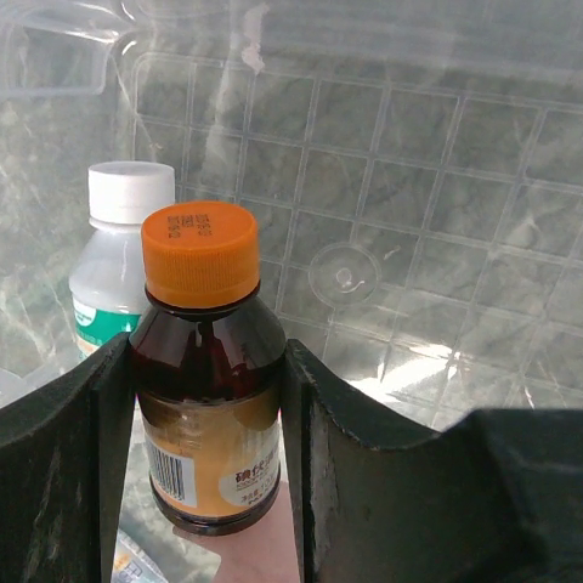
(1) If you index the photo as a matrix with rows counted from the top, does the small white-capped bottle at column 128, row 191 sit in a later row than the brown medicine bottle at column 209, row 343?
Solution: no
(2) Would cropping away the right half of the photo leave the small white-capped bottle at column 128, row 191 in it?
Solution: yes
